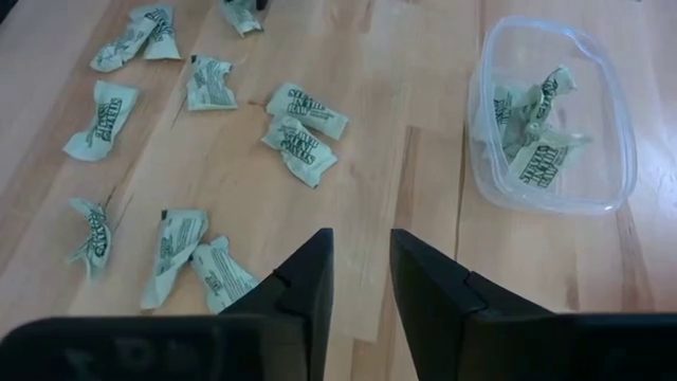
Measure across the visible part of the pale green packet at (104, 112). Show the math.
Real size ≈ 5.9 cm
Endpoints: (81, 159), (119, 85)
Apparent size = √((119 − 81)² + (159 − 85)²) = 83 px
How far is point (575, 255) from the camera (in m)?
0.237
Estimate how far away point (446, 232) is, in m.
0.233
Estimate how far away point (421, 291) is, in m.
0.077
